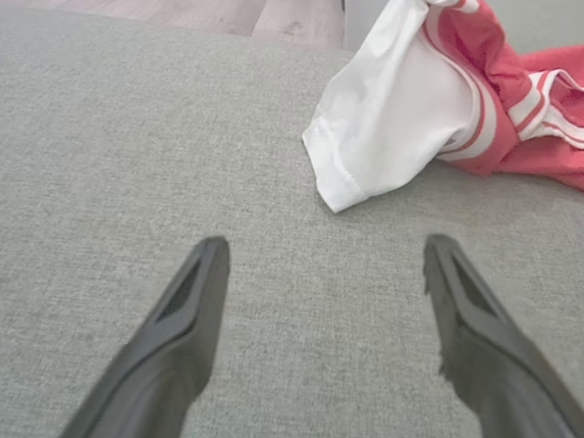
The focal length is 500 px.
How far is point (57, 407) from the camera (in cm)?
15.6
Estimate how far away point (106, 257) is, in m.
0.199
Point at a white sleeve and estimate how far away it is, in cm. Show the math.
Position in the image: (393, 110)
Endpoints: (350, 63), (456, 139)
Span in the image = sqrt((456 - 350)**2 + (139 - 63)**2) = 130 px
True span ~ 6.7 cm
Distance = focal length * true span / span in the image = 500 * 6.7 / 130 = 25.8 cm
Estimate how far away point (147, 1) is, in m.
1.532
